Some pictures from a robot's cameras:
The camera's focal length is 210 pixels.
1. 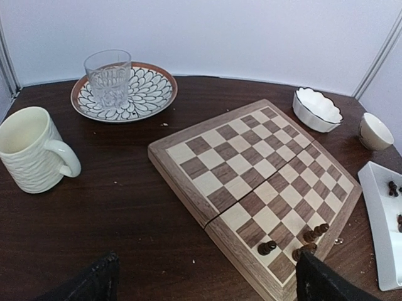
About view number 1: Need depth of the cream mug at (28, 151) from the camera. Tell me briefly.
About 190 mm from the camera.
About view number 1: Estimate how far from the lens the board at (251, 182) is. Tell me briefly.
Roughly 296 mm from the viewpoint.
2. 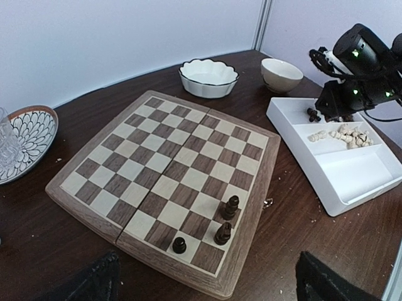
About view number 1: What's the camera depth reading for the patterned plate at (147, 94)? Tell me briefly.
That's 404 mm.
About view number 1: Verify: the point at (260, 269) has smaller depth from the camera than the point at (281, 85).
Yes
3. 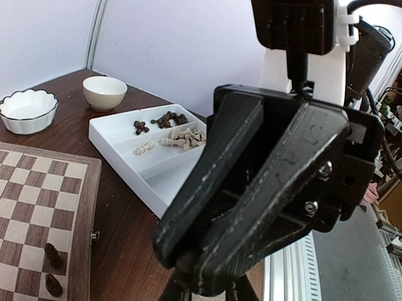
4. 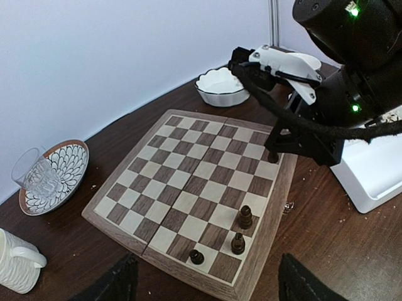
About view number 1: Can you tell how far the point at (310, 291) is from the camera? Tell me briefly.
76 mm from the camera.
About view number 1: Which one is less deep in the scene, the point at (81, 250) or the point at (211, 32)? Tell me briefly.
the point at (81, 250)
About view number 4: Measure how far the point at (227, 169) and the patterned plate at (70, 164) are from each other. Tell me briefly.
Around 359 mm, point to point.
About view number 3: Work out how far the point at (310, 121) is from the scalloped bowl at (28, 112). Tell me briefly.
It's about 542 mm.
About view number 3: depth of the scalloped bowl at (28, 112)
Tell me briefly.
It's about 361 mm away.
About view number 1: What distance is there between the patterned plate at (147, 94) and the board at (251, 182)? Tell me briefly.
Best guess: 267 mm.
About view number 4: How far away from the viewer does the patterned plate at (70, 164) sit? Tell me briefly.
417 mm from the camera.
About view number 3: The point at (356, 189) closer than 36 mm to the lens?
No
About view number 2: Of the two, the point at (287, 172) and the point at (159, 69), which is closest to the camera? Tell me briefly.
The point at (287, 172) is closer to the camera.
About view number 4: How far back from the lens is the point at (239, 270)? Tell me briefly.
Roughly 216 mm.
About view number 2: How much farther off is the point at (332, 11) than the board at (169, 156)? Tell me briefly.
187 mm more distance.
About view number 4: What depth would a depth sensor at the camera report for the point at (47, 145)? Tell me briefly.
That's 445 mm.
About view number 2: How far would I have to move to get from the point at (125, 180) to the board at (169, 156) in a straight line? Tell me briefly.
Best guess: 73 mm.
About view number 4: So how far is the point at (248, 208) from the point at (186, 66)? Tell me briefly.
Looks like 504 mm.
